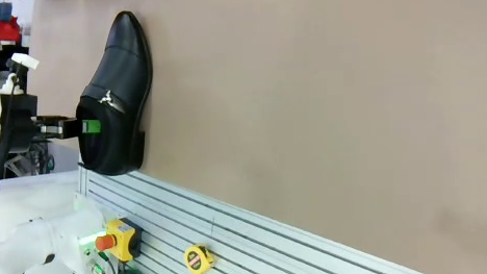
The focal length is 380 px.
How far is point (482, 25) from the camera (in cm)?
27.0
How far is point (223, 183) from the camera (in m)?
0.521
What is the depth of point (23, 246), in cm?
81.6
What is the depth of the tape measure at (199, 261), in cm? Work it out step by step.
Real span ≈ 5.9 cm
Edge pixels: (187, 249), (207, 269)
Span in pixels = sqrt((207 - 187)^2 + (269 - 249)^2) = 28 px
Distance = focal length * real span / span in pixels = 380 * 5.9 / 28 = 80.1 cm
